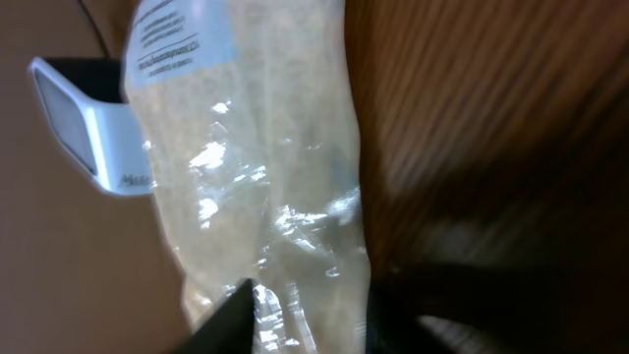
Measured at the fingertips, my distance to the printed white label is 11 cm.
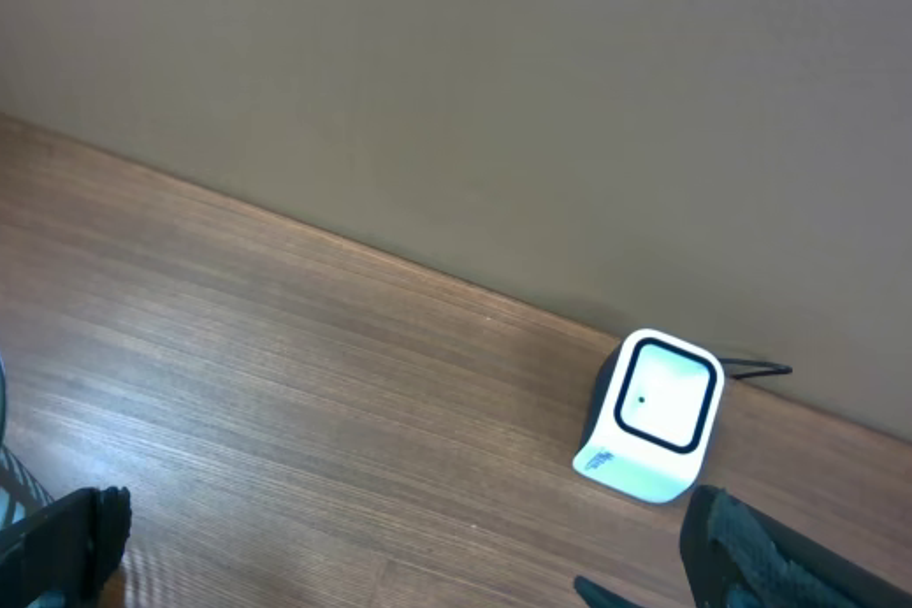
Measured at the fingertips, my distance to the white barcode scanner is 44 cm.
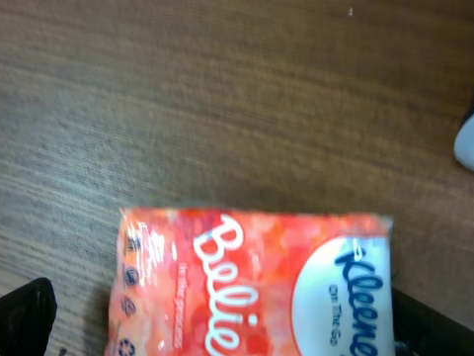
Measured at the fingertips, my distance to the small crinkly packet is 2 cm.
